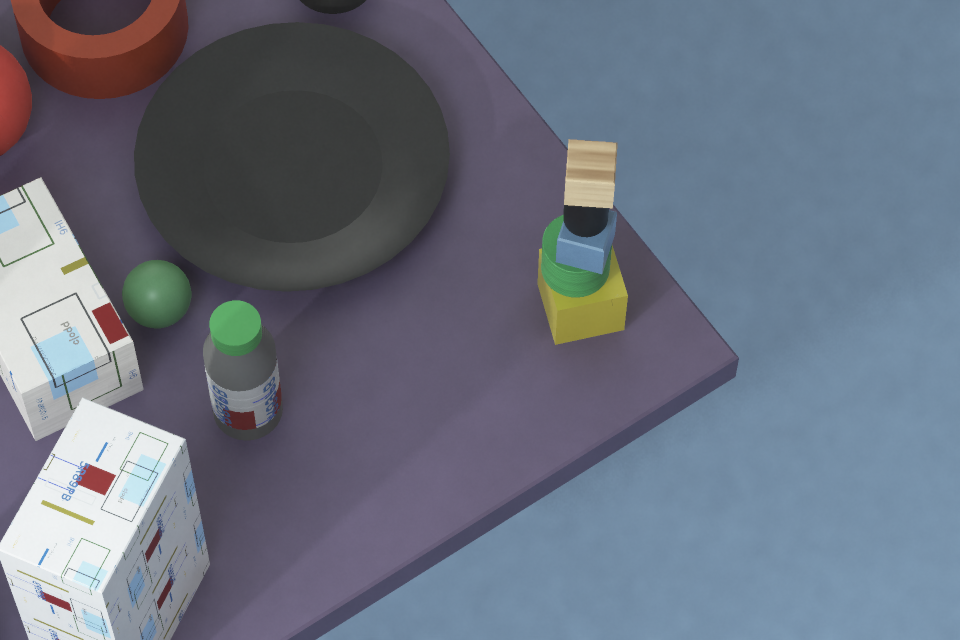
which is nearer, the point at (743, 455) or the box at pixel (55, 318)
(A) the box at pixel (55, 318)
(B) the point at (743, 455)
A
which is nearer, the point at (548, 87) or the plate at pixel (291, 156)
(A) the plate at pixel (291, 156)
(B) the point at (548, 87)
A
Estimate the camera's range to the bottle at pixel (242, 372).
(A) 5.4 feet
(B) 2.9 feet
A
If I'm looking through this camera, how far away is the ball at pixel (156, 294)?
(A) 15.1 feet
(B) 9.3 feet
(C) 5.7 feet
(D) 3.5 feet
C
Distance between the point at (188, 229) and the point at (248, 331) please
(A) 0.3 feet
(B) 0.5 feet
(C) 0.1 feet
B
